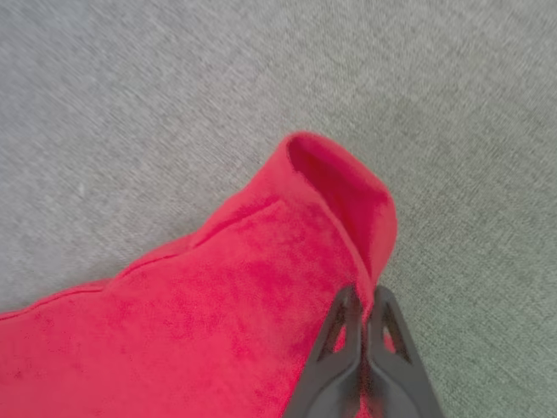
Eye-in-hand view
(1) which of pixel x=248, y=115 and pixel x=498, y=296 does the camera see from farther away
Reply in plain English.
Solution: Between pixel x=248, y=115 and pixel x=498, y=296, the object deeper in the scene is pixel x=248, y=115.
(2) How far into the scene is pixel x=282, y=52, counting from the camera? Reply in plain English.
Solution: In this image, the depth of pixel x=282, y=52 is roughly 15.0 cm.
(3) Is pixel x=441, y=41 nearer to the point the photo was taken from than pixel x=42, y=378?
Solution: Yes.
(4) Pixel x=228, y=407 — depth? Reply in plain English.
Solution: From the look of it, pixel x=228, y=407 is 13.5 cm from the camera.
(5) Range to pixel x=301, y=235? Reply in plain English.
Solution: In camera coordinates, pixel x=301, y=235 has a depth of 13.0 cm.
